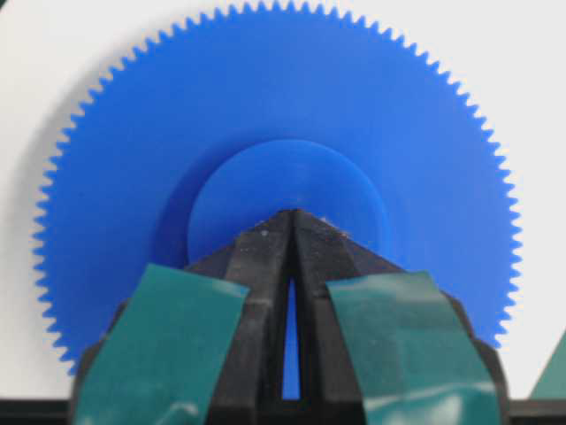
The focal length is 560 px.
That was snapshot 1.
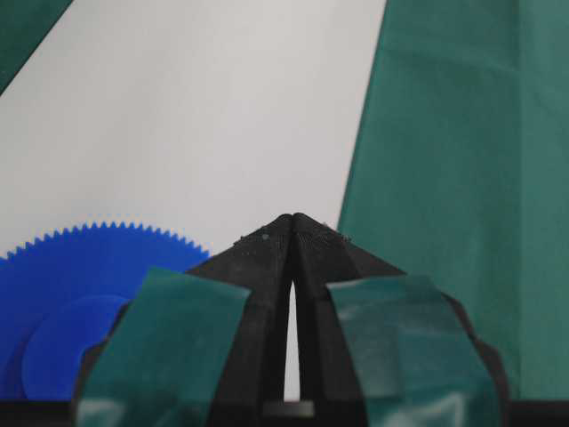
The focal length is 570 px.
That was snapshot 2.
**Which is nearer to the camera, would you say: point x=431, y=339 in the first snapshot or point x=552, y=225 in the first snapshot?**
Point x=431, y=339 in the first snapshot

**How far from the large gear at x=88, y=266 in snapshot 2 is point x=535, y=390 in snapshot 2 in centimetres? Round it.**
23 centimeters

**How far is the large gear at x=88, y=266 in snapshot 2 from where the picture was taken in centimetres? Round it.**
26 centimeters

